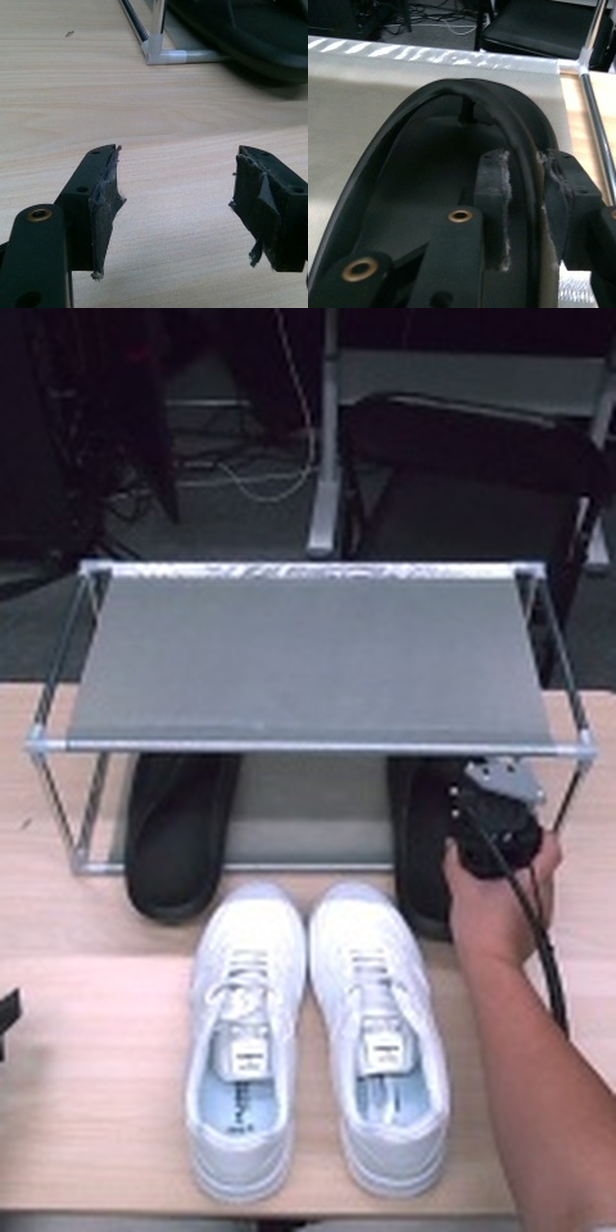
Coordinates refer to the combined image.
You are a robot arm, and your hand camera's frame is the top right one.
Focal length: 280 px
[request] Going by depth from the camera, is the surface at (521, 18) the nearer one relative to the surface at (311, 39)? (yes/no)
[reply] no
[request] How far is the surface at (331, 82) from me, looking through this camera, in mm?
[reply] roughly 278 millimeters
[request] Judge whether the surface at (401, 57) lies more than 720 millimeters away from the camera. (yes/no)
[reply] no
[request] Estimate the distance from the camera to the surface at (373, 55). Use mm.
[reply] roughly 313 millimeters
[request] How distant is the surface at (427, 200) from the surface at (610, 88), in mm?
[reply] roughly 234 millimeters
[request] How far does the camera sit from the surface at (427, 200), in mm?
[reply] roughly 179 millimeters
